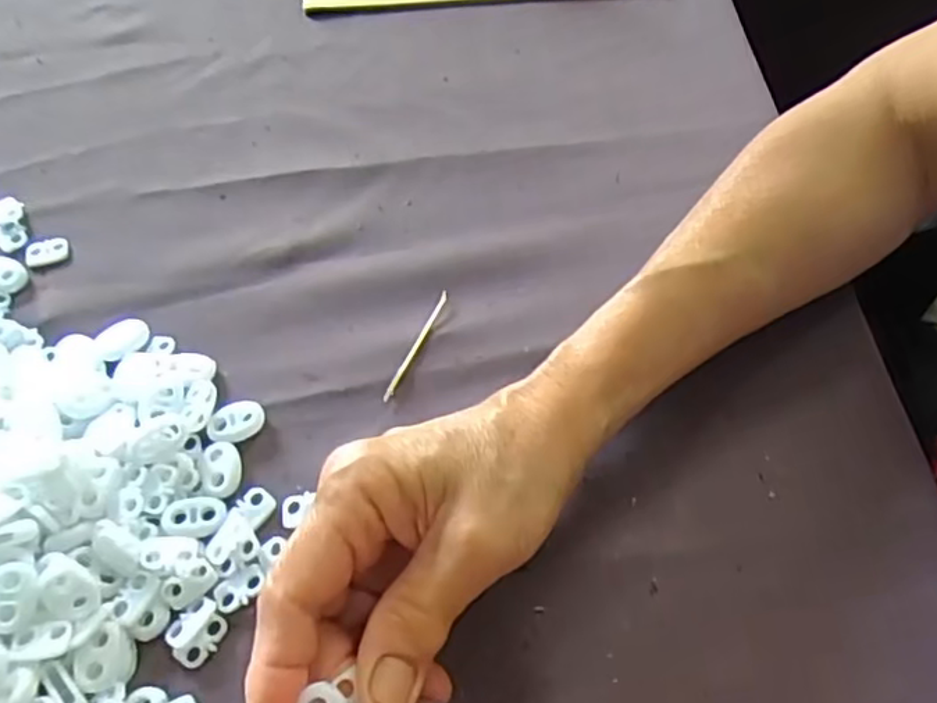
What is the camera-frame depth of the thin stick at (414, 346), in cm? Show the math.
Opposite edges: (448, 293), (384, 402)
Real span parallel to the image plane ~ 5.5 cm
Span in the image = sqrt((448 - 384)**2 + (402 - 293)**2) = 126 px
Focal length ~ 780 px
Depth = focal length * real span / span in the image = 780 * 5.5 / 126 = 34.0 cm
